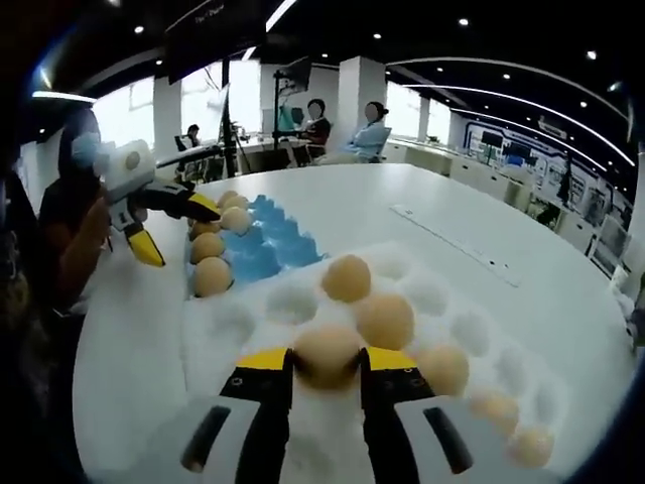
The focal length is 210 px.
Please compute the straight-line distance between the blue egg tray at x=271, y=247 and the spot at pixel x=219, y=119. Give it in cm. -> 68.7 cm
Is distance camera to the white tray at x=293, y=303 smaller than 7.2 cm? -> No
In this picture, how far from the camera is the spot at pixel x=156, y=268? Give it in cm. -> 22.9 cm
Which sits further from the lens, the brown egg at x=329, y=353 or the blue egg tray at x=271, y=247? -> The blue egg tray
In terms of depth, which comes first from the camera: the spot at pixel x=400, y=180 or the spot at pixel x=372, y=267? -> The spot at pixel x=372, y=267
